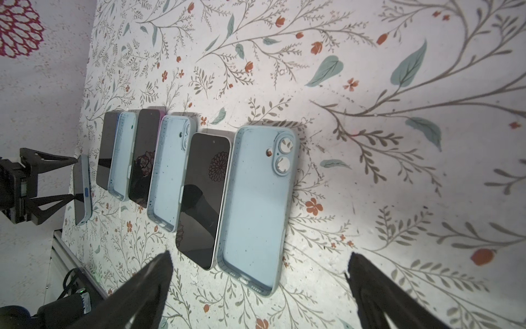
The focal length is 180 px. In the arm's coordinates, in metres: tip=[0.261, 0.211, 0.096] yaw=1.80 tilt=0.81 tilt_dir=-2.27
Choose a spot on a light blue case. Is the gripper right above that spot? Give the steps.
Light blue case: pixel (256, 206)
Going straight down, the gripper lands at: (309, 233)
Gap right in the picture ≈ -0.054 m
Gap up in the picture ≈ 0.020 m
Picture right, in the arm's axes = (cos(yaw), sin(yaw)) = (cos(1.80), sin(1.80)) = (-0.227, 0.974)
Picture up, in the arm's axes = (-sin(yaw), cos(yaw)) = (-0.974, -0.227)
Move = gap right · picture right + gap up · picture up = -0.054 · (-0.227, 0.974) + 0.020 · (-0.974, -0.227) = (-0.007, -0.057) m
Goal = tip + move = (0.261, 0.211) + (-0.007, -0.057) = (0.254, 0.154) m
Length of the move = √((-0.007)² + (-0.057)²) = 0.057 m
Lined up (within 0.02 m)? 0.057 ≥ 0.02, so no
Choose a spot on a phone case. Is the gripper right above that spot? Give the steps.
Phone case: pixel (126, 124)
Going straight down, the gripper lands at: (309, 233)
Gap right in the picture ≈ -0.340 m
Gap up in the picture ≈ 0.153 m
Picture right, in the arm's axes = (cos(yaw), sin(yaw)) = (cos(1.80), sin(1.80)) = (-0.227, 0.974)
Picture up, in the arm's axes = (-sin(yaw), cos(yaw)) = (-0.974, -0.227)
Move = gap right · picture right + gap up · picture up = -0.340 · (-0.227, 0.974) + 0.153 · (-0.974, -0.227) = (-0.072, -0.366) m
Goal = tip + move = (0.261, 0.211) + (-0.072, -0.366) = (0.189, -0.155) m
Length of the move = √((-0.072)² + (-0.366)²) = 0.373 m
Lined up (within 0.02 m)? 0.373 ≥ 0.02, so no
